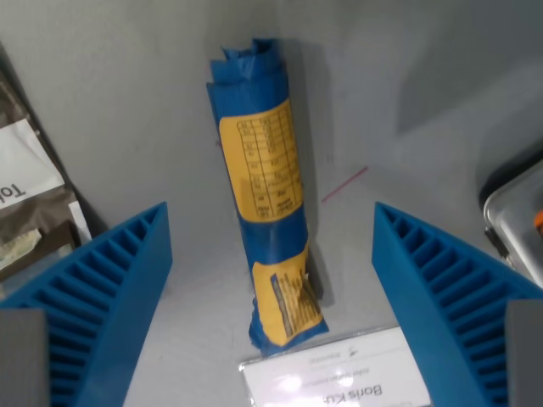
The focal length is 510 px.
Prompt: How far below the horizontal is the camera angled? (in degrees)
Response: ~68 deg

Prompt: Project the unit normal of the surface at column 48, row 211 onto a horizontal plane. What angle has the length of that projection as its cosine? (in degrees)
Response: ~77 deg

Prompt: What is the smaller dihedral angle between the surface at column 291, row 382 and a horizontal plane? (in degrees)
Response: ~1 deg

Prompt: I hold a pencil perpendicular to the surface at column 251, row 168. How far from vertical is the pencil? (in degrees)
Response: ~22 deg

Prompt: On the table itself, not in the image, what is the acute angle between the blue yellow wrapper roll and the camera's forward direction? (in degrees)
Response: ~9 deg

